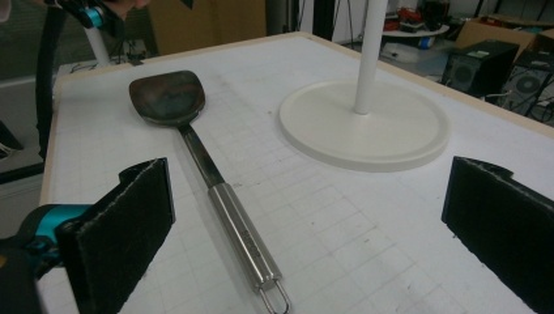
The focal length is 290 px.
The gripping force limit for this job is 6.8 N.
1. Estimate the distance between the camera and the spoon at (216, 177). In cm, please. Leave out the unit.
26.7
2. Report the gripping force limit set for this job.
The gripping force limit is 6.8 N.
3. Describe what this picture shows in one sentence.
A metal turner with a long handle lies on a white surface marked with a grid, near a round white base with an upright pole, with dark gripper jaws at either side and computer equipment in the background.
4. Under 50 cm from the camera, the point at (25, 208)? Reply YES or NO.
NO
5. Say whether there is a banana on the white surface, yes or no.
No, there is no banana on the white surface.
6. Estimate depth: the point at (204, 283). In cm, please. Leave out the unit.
20.0
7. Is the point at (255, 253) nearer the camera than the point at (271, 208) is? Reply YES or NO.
YES
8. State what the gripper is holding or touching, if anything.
The gripper is not holding anything; its jaws are open and empty.
